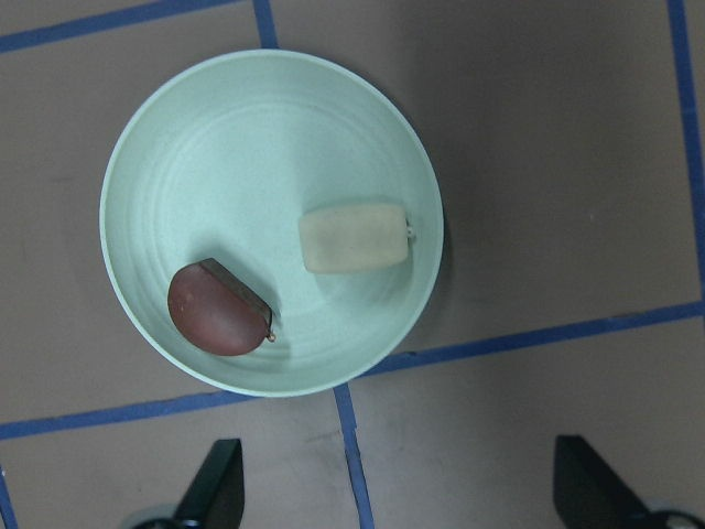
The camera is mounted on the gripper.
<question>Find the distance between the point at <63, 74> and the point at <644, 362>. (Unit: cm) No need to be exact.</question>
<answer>41</answer>
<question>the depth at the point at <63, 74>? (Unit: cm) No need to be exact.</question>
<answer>31</answer>
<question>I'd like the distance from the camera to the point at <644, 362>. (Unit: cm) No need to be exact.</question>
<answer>33</answer>
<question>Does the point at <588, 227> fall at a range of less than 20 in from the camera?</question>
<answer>Yes</answer>
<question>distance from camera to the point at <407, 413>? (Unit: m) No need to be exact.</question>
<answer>0.33</answer>
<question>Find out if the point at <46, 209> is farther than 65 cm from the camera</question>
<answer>No</answer>
